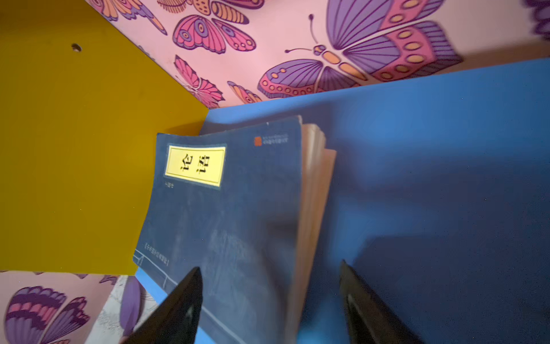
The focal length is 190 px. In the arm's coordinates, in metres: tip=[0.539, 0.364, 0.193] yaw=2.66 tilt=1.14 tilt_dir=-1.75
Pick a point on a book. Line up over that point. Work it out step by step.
Book: at (241, 183)
Where the gripper would land: (279, 280)
Error right in the picture: about -0.021 m
Error up in the picture: about 0.056 m
Picture right, in the arm's axes = (cos(yaw), sin(yaw)) = (cos(2.66), sin(2.66)) = (-0.886, 0.463)
Picture up, in the arm's axes = (-sin(yaw), cos(yaw)) = (-0.463, -0.886)
Move = error right * picture right + error up * picture up = -0.021 * (-0.886, 0.463) + 0.056 * (-0.463, -0.886) = (-0.007, -0.059) m
Goal = tip + move = (0.539, 0.364) + (-0.007, -0.059) = (0.532, 0.305) m
Length of the move = sqrt((-0.007)^2 + (-0.059)^2) = 0.059 m
Lined up before the move (within 0.02 m)? 0.059 >= 0.02, so no
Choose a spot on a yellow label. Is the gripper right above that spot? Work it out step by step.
Yellow label: at (193, 164)
Where the gripper would land: (279, 280)
Error right in the picture: about -0.076 m
Error up in the picture: about 0.089 m
Picture right, in the arm's axes = (cos(yaw), sin(yaw)) = (cos(2.66), sin(2.66)) = (-0.886, 0.463)
Picture up, in the arm's axes = (-sin(yaw), cos(yaw)) = (-0.463, -0.886)
Move = error right * picture right + error up * picture up = -0.076 * (-0.886, 0.463) + 0.089 * (-0.463, -0.886) = (0.026, -0.114) m
Goal = tip + move = (0.539, 0.364) + (0.026, -0.114) = (0.565, 0.250) m
Length of the move = sqrt(0.026^2 + (-0.114)^2) = 0.117 m
Lined up (within 0.02 m)? 0.117 >= 0.02, so no
